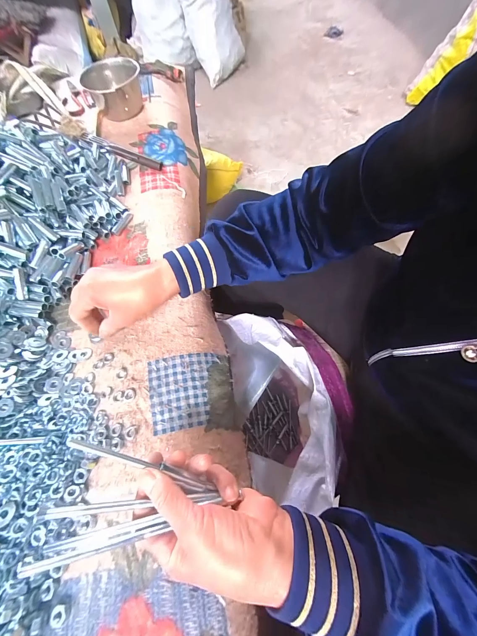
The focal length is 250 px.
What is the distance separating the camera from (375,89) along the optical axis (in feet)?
5.060

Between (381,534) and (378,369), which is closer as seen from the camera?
(381,534)

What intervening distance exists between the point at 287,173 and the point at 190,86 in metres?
0.640

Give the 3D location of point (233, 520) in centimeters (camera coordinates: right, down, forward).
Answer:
(-0.3, 14.3, 18.1)

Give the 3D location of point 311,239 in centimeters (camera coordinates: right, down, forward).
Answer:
(8.8, -9.4, 30.5)

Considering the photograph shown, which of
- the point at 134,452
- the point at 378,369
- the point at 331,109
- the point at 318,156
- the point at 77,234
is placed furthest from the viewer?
the point at 331,109

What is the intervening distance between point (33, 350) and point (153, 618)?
31.0 centimetres

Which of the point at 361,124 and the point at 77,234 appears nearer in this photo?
the point at 77,234

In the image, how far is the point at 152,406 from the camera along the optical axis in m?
0.290

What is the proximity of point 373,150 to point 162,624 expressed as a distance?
17.52 inches

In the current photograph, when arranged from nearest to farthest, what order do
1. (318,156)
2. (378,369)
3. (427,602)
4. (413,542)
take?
(427,602)
(413,542)
(378,369)
(318,156)

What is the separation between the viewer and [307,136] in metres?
1.346

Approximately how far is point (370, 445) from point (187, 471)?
0.364 meters

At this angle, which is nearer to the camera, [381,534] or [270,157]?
[381,534]

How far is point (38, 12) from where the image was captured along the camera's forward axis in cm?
145.3

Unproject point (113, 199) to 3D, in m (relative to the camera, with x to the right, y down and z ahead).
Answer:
(-0.214, -0.203, 0.436)

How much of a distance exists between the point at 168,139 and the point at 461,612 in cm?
71.1

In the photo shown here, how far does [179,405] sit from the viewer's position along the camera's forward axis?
0.285 meters

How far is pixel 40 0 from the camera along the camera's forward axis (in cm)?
146.7

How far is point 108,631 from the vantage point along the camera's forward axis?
217 mm

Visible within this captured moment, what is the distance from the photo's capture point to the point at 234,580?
0.535 feet

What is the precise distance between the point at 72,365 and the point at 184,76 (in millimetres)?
779

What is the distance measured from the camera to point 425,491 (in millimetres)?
383
